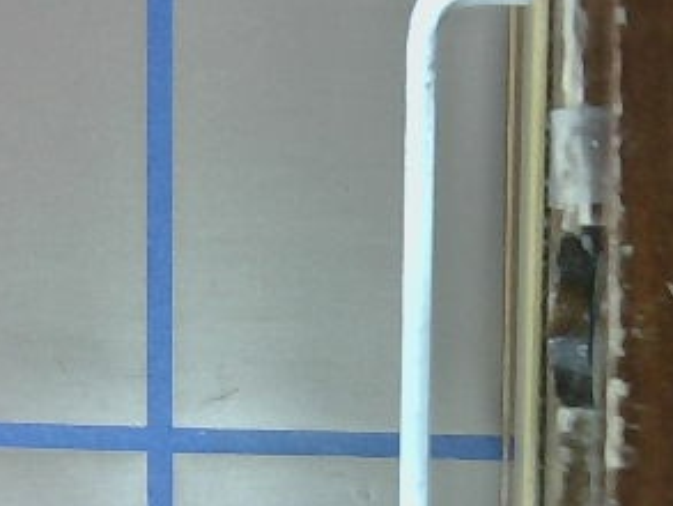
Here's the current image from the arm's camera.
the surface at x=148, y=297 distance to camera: 43.1 cm
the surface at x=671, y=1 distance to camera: 21.2 cm
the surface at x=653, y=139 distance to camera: 21.2 cm
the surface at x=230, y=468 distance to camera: 42.7 cm
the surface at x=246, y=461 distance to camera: 42.7 cm
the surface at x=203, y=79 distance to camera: 43.2 cm
